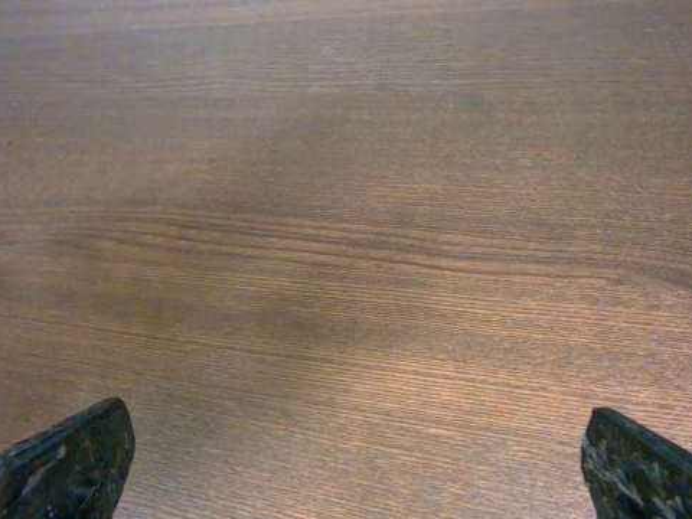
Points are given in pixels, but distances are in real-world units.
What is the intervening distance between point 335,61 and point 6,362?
1.198 ft

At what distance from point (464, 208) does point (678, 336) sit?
15.4 centimetres

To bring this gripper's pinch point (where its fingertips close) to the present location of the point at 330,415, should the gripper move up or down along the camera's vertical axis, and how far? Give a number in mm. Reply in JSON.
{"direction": "down", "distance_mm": 61}

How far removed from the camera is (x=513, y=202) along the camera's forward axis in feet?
1.087

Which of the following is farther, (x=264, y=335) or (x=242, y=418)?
(x=264, y=335)

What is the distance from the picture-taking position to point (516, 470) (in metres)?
0.251

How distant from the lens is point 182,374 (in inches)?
12.51

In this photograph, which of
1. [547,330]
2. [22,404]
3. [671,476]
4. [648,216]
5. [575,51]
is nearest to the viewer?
[671,476]

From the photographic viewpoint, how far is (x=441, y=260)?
0.320 m

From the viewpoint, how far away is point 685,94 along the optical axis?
0.347 meters

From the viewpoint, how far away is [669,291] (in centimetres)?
28.0

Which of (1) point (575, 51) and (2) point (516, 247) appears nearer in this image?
(2) point (516, 247)

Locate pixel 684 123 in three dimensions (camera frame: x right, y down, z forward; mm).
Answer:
(252, -101, 336)

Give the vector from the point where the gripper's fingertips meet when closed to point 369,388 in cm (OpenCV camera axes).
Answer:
(1.2, 4.5, 19.3)

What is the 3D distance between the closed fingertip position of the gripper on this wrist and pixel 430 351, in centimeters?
20.5

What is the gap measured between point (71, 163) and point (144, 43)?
0.164m

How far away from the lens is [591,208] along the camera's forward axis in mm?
317

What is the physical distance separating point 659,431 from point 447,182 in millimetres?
206

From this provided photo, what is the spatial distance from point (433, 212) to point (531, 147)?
3.67 inches

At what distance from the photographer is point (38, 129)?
1.548 feet

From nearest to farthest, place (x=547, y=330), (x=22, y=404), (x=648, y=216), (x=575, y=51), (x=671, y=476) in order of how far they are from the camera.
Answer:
1. (x=671, y=476)
2. (x=547, y=330)
3. (x=648, y=216)
4. (x=22, y=404)
5. (x=575, y=51)

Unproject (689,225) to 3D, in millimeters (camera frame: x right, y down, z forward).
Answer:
(227, -22, 298)

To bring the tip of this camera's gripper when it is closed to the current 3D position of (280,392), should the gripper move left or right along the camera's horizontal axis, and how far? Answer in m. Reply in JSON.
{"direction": "left", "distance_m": 0.044}

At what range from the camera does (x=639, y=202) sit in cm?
31.2

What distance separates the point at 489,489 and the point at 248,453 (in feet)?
0.462

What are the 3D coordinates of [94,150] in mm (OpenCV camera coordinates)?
(-234, -101, 441)

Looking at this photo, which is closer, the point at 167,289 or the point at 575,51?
the point at 167,289
